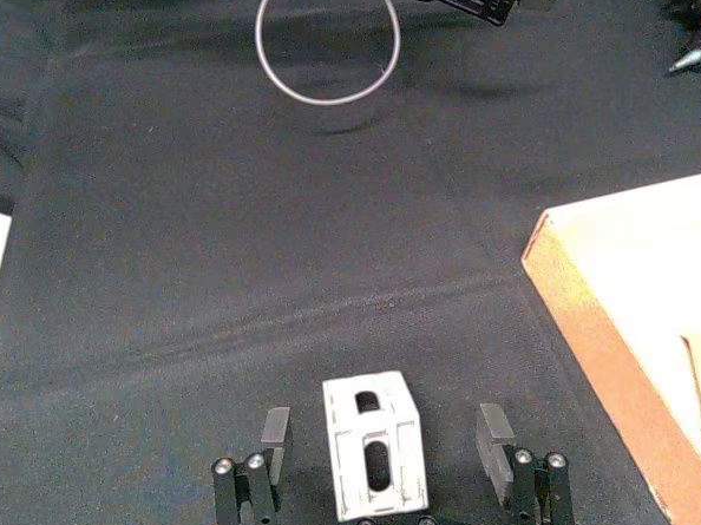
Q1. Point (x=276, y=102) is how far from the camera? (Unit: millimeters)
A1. Approximately 313 mm

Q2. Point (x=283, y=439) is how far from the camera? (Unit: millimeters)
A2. Approximately 142 mm

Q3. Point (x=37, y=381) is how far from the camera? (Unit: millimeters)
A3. Approximately 206 mm

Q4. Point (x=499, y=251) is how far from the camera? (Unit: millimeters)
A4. Approximately 246 mm

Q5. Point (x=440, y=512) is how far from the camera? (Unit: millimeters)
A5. Approximately 178 mm

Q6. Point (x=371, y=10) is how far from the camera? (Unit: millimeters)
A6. Approximately 376 mm

